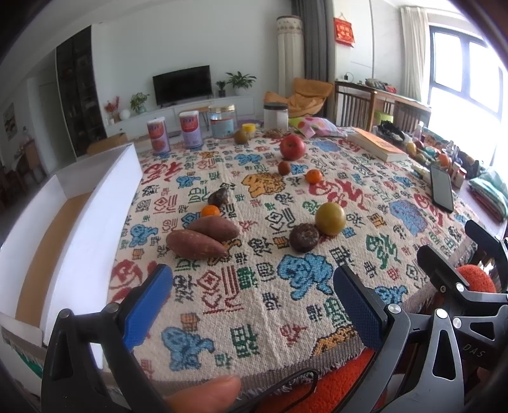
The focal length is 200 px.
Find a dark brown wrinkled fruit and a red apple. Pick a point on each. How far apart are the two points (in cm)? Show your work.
Dark brown wrinkled fruit: at (304, 237), depth ~ 26.5 cm
Red apple: at (292, 146), depth ~ 46.5 cm
Gap in the image plane ~ 19.9 cm
Depth gap = 46.5 - 26.5 = 20.0 cm
Distance = sqrt(gap in the image plane**2 + depth gap**2) = sqrt(19.9**2 + 20.0**2) = 28.2 cm
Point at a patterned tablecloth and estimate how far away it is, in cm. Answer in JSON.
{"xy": [260, 295], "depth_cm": 22.1}
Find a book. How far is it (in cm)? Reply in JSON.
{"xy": [379, 146], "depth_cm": 50.9}
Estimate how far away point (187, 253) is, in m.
0.253
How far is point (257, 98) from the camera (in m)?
2.741
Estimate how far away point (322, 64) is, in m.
1.994
